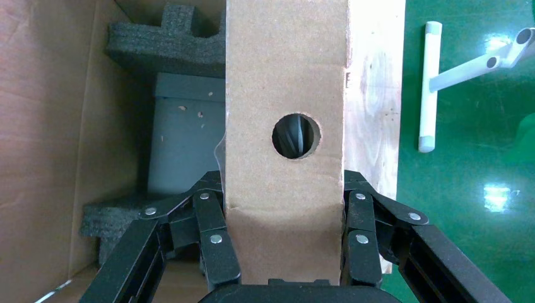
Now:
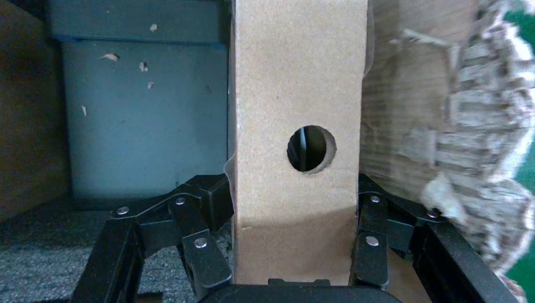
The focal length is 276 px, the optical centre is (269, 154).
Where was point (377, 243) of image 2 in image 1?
on the gripper
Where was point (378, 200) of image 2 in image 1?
on the gripper
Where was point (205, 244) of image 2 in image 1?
on the gripper
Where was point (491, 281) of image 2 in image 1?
on the gripper
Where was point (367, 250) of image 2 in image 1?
on the gripper
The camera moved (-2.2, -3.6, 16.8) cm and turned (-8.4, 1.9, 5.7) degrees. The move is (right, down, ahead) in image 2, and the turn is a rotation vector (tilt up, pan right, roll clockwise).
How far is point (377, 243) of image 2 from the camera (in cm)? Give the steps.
Match in image 1: it moves with the camera, so can't triangulate
Estimated depth ≈ 8.8 cm
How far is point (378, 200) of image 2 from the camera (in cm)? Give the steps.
Match in image 1: it moves with the camera, so can't triangulate
Estimated depth ≈ 11.6 cm
